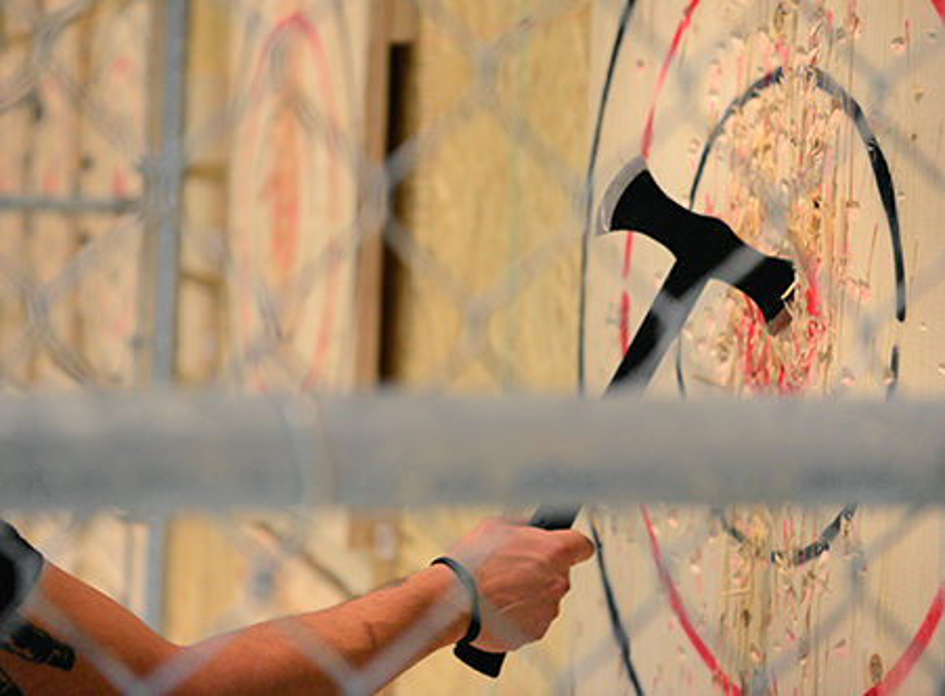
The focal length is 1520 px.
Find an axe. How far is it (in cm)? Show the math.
Location: (671, 302)
Endpoints: (482, 671), (709, 219)
Span in pixels = sqrt((709 - 482)^2 + (671 - 219)^2) = 506 px
True span ≈ 38.2 cm
Distance from the camera = focal length * true span / span in pixels = 1520 * 38.2 / 506 = 114.8 cm
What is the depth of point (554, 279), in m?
1.702
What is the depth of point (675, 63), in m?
1.381
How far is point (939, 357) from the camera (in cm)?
104.3
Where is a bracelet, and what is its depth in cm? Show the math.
Location: (472, 592)
Endpoints: (451, 558), (476, 636)
Span in pixels = sqrt((476 - 451)^2 + (636 - 558)^2) = 82 px
True span ≈ 6.2 cm
Distance from the camera = focal length * true span / span in pixels = 1520 * 6.2 / 82 = 114.9 cm
